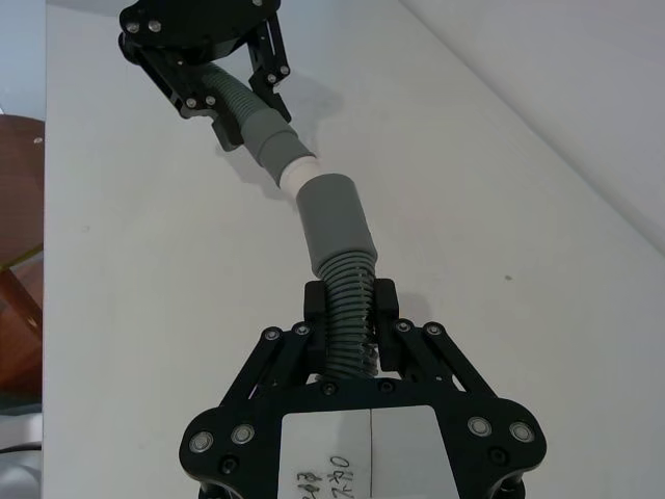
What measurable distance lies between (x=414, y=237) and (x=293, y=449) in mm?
318

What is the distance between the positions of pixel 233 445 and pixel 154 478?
183mm

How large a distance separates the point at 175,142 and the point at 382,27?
15.23 inches

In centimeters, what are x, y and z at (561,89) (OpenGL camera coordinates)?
(24.6, 17.3, -43.8)

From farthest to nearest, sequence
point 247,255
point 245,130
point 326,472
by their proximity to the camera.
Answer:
point 247,255, point 245,130, point 326,472

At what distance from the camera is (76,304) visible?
0.326 meters

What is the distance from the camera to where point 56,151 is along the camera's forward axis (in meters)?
0.434

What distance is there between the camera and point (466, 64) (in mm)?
576

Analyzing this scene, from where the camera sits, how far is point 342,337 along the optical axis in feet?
0.527

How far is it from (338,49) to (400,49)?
9.2cm

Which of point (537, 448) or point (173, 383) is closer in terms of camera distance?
point (537, 448)

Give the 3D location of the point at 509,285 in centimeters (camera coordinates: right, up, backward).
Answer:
(16.0, -3.3, -37.3)

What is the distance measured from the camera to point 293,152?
210mm

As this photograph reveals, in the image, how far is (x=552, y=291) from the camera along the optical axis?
0.371 metres

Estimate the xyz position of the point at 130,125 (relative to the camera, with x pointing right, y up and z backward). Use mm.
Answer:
(-233, 142, -462)

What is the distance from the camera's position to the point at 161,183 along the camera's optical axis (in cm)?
41.3

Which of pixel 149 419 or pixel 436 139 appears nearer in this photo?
pixel 149 419

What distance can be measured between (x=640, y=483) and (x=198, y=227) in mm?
398

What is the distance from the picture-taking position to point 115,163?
426 millimetres

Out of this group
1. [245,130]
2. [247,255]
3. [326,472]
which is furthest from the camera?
[247,255]

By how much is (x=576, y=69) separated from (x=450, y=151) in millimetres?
146

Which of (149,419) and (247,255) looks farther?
(247,255)

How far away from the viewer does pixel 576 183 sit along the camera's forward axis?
45.1cm
